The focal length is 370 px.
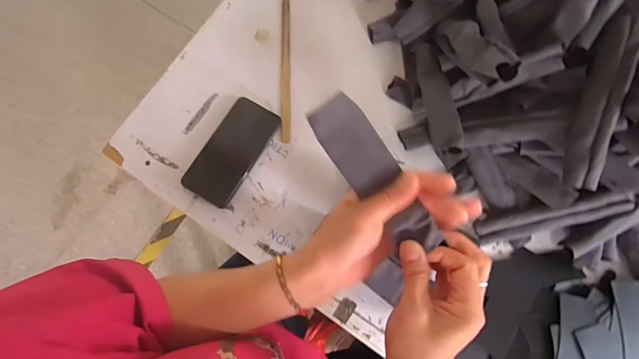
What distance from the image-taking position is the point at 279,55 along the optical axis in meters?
0.604

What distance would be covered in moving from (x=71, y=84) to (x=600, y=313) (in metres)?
1.792

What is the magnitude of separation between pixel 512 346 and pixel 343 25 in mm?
530

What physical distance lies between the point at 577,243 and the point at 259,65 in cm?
52.4

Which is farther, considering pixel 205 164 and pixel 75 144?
pixel 75 144

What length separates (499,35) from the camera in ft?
1.655

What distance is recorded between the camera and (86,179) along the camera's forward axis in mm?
1304

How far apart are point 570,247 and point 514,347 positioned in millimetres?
154

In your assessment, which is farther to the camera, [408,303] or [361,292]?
[361,292]

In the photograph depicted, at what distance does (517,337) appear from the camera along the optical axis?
50.7cm

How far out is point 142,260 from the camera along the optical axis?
123.9 cm

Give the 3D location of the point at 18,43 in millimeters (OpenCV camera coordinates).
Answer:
(-1360, -613, 1590)

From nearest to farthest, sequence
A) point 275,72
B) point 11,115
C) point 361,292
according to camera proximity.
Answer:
1. point 361,292
2. point 275,72
3. point 11,115

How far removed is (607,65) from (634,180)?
0.138 metres

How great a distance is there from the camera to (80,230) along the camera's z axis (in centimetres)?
122.3

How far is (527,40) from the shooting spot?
50.4 cm

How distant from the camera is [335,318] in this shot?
20.31 inches

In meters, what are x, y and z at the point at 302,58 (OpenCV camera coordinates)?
(-0.030, -0.192, 0.601)

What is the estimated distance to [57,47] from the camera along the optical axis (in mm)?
1577

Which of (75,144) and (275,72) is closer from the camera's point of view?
(275,72)

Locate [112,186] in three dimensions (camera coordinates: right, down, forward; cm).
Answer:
(-76.0, 2.6, 129.4)

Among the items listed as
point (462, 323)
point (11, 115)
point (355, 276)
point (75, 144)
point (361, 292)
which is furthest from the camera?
point (11, 115)

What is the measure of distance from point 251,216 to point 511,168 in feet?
1.218
